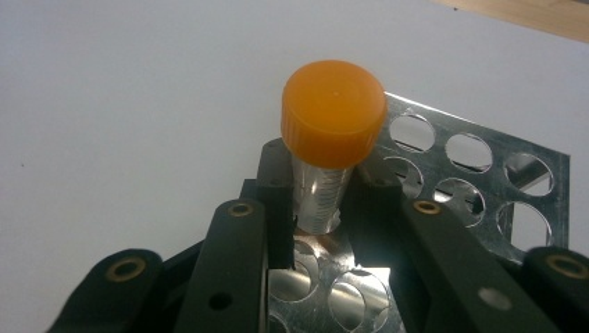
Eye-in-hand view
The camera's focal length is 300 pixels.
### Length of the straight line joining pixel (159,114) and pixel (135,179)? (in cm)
5.1

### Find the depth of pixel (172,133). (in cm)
20.7

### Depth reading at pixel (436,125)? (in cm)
12.7

